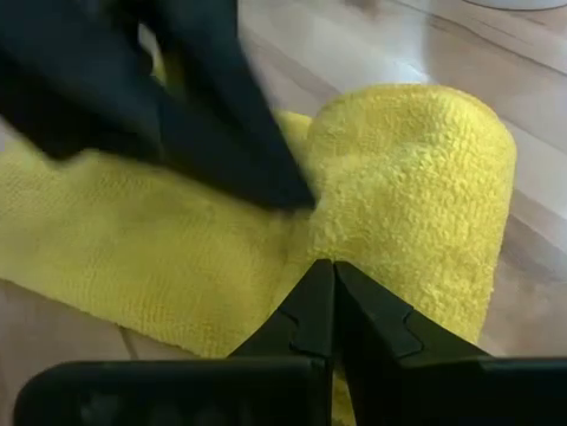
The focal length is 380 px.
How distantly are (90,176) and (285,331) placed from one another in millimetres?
124

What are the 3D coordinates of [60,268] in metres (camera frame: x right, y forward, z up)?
(-0.076, 0.136, -0.019)

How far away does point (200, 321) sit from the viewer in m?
0.119

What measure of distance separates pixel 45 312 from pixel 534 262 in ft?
0.512

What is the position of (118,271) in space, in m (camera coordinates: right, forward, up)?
(-0.055, 0.133, -0.020)

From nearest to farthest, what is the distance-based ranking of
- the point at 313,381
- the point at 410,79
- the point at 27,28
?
the point at 313,381 < the point at 27,28 < the point at 410,79

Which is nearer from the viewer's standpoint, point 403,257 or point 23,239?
point 403,257

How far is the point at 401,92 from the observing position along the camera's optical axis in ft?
0.398

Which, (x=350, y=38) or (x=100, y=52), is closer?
(x=100, y=52)

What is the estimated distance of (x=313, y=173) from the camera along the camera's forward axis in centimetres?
12.1

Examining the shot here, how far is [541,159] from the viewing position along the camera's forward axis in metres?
0.145

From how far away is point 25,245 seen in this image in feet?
0.468

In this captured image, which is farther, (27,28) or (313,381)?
(27,28)

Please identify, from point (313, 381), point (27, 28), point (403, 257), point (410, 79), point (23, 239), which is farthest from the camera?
point (410, 79)

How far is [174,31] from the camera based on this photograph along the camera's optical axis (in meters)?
0.079

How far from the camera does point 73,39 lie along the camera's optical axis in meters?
0.076

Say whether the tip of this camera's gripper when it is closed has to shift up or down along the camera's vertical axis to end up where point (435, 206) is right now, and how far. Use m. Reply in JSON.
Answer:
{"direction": "up", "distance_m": 0.020}

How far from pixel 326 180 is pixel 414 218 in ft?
0.097

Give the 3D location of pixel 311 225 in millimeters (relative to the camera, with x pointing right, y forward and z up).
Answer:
(8, 110, -4)

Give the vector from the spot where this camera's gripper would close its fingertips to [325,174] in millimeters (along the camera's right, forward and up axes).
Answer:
(-4, 9, 30)

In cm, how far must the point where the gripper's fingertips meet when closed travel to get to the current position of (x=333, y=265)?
1.0

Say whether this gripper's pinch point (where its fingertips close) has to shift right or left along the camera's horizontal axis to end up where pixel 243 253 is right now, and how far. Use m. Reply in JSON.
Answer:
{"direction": "left", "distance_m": 0.030}

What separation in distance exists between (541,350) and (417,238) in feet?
0.162

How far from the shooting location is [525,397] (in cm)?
3.4

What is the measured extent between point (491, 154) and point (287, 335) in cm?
8.3

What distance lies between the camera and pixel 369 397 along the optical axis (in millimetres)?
71

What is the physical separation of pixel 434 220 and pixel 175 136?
0.217 ft
